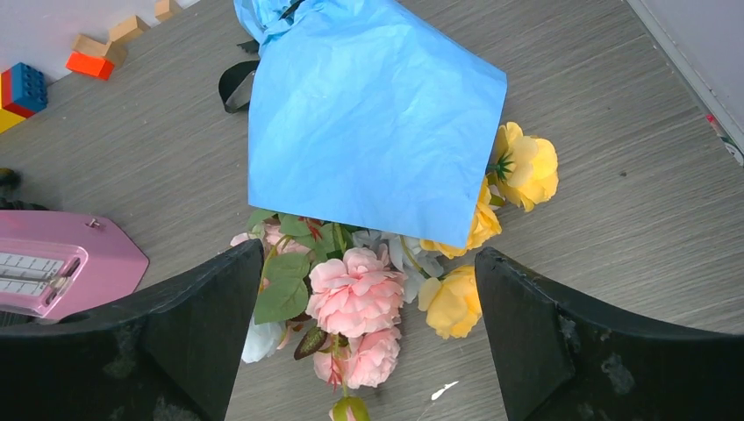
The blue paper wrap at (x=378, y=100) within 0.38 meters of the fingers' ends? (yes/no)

Yes

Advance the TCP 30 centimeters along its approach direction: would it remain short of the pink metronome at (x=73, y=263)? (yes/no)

No

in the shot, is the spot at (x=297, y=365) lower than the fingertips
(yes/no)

Yes

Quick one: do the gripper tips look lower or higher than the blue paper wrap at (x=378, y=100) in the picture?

Lower

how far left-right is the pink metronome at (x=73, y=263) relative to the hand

30.2 centimeters to the left

